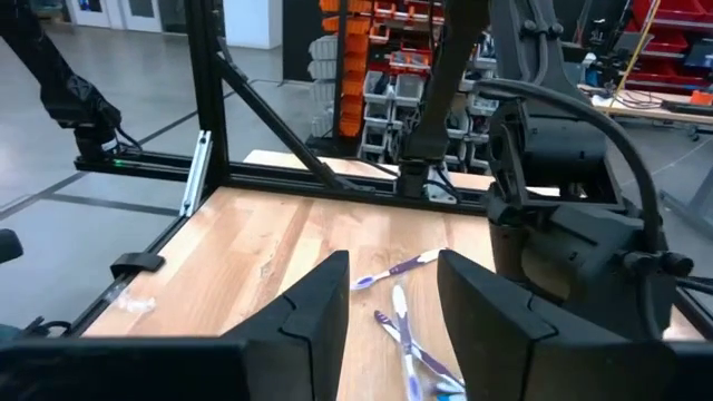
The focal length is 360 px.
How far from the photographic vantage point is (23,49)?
527mm

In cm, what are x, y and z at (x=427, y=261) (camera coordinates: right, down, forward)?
(10.2, 8.8, 53.1)

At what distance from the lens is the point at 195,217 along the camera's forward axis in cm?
58.1

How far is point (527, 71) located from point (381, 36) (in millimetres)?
2110

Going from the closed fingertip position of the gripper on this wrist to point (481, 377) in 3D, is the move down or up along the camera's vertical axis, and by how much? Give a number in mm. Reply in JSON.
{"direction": "down", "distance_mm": 19}

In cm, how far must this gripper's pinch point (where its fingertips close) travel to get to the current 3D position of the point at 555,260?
15.5

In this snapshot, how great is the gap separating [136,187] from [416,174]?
87.37 inches

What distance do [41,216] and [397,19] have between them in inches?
88.16

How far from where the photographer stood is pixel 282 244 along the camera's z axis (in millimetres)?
539

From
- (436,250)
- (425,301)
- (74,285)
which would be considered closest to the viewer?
(425,301)

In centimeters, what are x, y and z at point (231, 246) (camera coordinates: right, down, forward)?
(-18.6, 6.6, 52.4)

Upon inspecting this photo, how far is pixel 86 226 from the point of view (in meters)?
1.887

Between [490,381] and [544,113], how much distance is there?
231 mm

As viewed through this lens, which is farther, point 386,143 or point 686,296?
point 386,143

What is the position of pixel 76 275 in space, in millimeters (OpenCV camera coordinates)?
(-1255, 329, 1582)

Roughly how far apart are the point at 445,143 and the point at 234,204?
1.222 feet

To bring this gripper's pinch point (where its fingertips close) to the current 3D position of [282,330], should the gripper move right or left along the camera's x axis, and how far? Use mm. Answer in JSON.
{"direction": "left", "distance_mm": 23}

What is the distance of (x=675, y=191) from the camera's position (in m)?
2.788

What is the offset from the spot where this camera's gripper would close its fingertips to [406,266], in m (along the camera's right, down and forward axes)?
(0.058, 0.075, 0.407)

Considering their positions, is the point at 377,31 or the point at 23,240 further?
the point at 377,31

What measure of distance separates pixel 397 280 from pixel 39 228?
2.163 meters

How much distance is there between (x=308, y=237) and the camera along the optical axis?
0.558 m

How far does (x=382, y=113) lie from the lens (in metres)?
2.271

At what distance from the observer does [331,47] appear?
251.5 centimetres

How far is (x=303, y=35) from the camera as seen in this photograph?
3929mm

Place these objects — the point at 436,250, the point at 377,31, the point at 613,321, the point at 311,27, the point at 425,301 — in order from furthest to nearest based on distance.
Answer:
the point at 311,27 > the point at 377,31 > the point at 436,250 > the point at 425,301 > the point at 613,321

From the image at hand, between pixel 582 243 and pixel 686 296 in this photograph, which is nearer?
pixel 582 243
